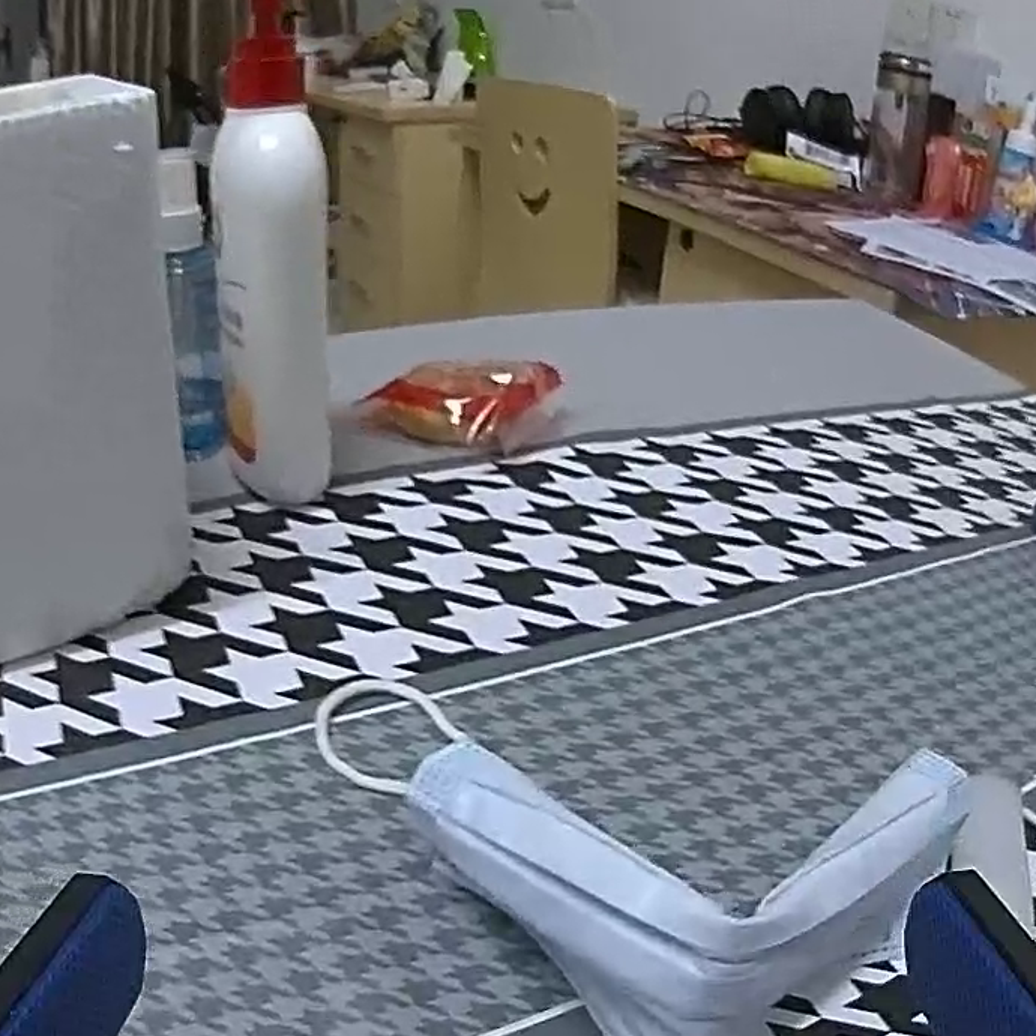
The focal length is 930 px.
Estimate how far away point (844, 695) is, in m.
0.272
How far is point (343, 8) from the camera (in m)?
3.038
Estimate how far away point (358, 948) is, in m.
0.192
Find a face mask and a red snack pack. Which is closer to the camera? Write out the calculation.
Face mask: pixel (677, 978), depth ≈ 14.7 cm
Red snack pack: pixel (452, 401), depth ≈ 37.8 cm
Compare the depths: 14.7 < 37.8
Answer: face mask
